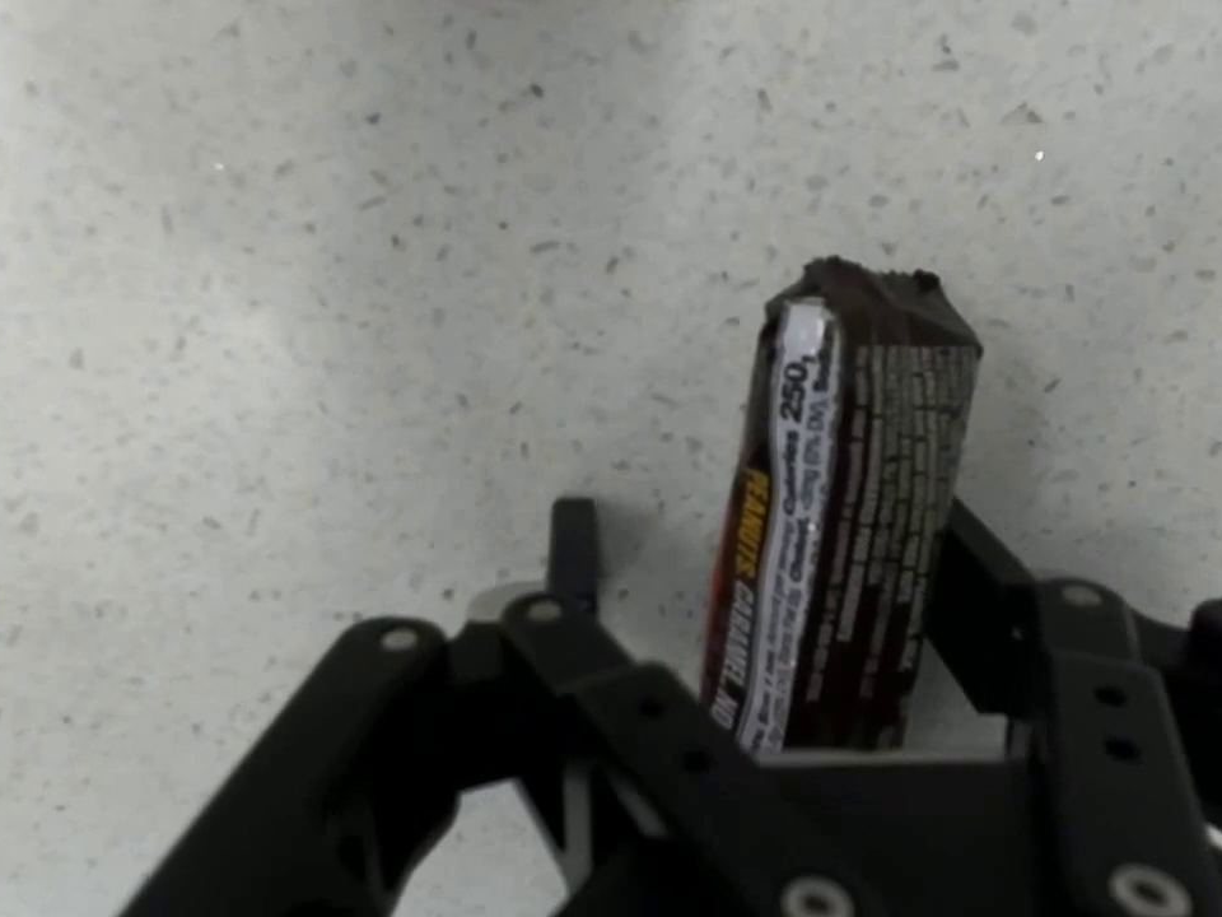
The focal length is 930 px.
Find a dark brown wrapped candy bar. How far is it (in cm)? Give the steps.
Position in the image: (844, 535)
Edges: (730, 491), (942, 531)
Apparent size = sqrt((942 - 730)^2 + (531 - 491)^2) = 216 px
Real size: about 3.3 cm
Distance = focal length * real size / apparent size = 930 * 3.3 / 216 = 14.2 cm
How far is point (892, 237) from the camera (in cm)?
15.3
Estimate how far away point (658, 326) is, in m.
0.16
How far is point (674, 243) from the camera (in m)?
0.15
